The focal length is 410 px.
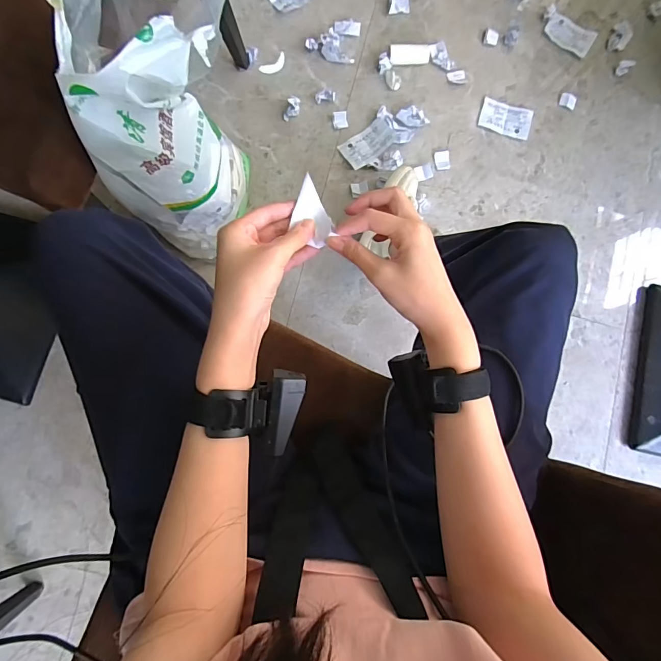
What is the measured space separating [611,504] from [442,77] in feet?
3.353

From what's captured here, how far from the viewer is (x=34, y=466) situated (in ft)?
2.697

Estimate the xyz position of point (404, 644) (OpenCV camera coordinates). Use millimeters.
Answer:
(46, 196, 253)

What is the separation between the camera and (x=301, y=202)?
0.354 m

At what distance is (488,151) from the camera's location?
39.40 inches

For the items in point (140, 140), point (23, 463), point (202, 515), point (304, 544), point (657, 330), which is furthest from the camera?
point (657, 330)

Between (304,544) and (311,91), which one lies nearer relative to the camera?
(304,544)

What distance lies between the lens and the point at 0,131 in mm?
470

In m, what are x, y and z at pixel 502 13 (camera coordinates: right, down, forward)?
(0.433, -0.802, 1.025)

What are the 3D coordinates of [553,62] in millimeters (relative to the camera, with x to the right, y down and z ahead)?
(565, -680, 1030)

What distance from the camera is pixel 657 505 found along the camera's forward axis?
0.323 m

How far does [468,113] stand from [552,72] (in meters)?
0.250

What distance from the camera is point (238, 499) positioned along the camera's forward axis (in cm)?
31.4

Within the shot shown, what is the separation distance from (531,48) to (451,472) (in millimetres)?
1165

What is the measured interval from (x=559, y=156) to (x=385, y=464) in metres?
0.985

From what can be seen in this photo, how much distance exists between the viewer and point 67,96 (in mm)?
422

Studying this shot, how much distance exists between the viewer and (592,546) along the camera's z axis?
1.172 ft

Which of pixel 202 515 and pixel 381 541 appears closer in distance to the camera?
pixel 202 515

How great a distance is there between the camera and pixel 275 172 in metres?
0.947

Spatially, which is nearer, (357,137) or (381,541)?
(381,541)

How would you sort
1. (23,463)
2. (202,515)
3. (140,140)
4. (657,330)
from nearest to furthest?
(202,515) → (140,140) → (23,463) → (657,330)

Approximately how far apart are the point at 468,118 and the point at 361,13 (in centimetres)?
37.4

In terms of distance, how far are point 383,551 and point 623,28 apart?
1414 millimetres
